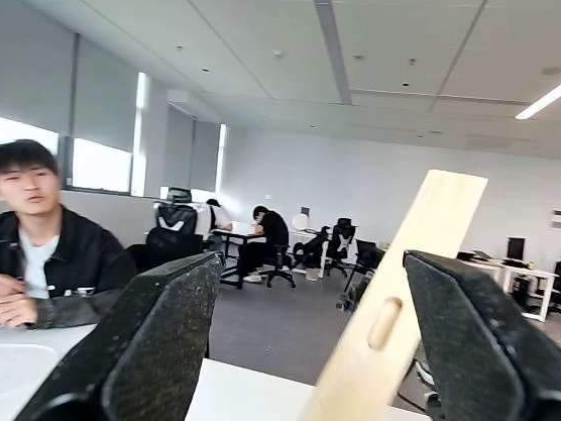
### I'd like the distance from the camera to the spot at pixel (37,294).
91.2 cm

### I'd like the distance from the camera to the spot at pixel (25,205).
85.6 cm

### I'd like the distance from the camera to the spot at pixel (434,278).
7.4 cm

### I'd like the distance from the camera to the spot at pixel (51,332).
79.4 cm

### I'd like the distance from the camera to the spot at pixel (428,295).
7.6 cm

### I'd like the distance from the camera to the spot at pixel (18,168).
84.3 cm

